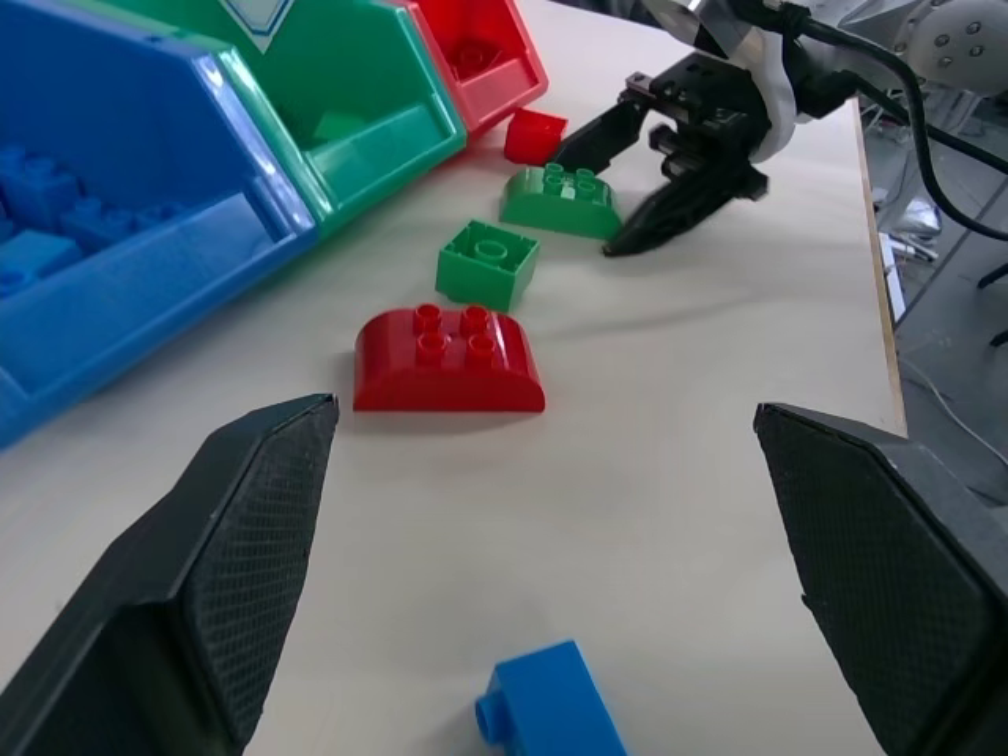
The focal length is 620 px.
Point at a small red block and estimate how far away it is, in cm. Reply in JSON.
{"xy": [534, 137], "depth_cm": 34.7}
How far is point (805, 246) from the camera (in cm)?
32.9
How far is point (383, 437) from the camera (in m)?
0.192
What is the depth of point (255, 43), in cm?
30.4
